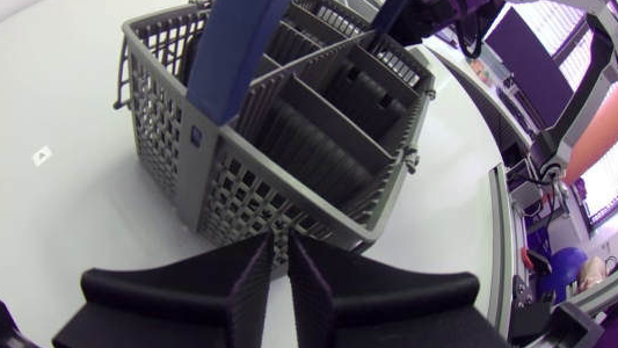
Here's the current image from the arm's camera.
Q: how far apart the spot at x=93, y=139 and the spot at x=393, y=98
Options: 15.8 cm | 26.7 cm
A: 26.7 cm
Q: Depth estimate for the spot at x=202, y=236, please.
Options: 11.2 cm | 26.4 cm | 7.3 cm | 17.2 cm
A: 17.2 cm
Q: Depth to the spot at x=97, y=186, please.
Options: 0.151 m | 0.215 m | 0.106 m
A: 0.151 m
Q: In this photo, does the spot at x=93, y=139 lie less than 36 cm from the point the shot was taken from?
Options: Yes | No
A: Yes
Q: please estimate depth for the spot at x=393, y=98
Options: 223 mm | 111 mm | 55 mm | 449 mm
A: 223 mm
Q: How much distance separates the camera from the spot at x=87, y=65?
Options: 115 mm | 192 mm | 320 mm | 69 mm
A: 192 mm
